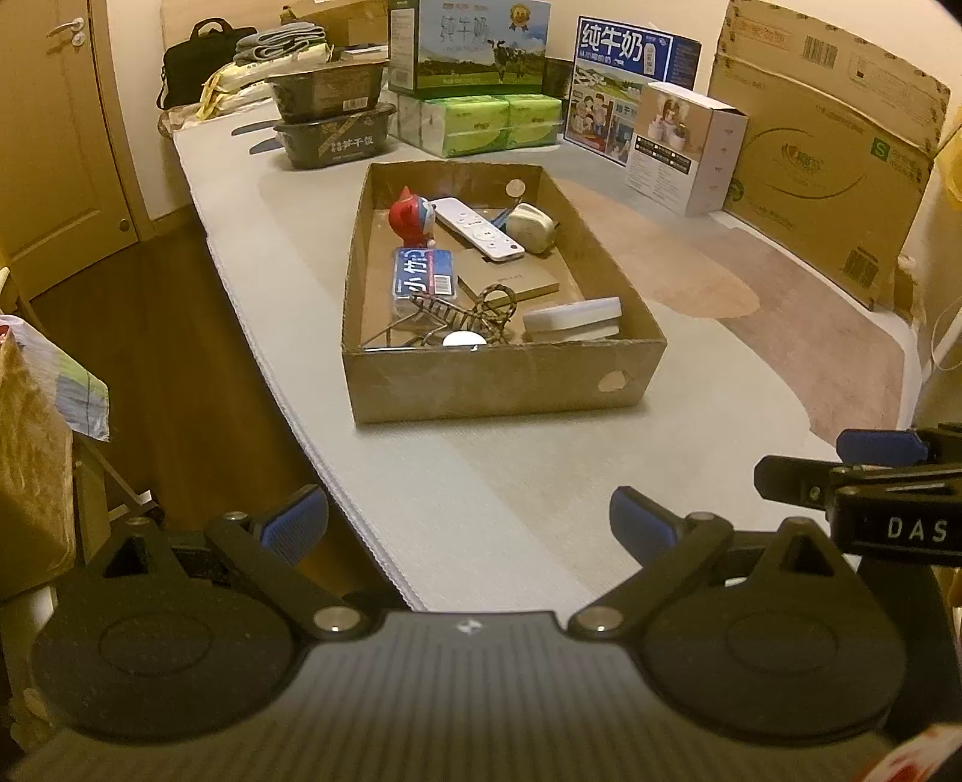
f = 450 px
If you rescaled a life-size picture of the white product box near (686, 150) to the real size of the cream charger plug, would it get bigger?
No
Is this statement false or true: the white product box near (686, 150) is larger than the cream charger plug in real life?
True
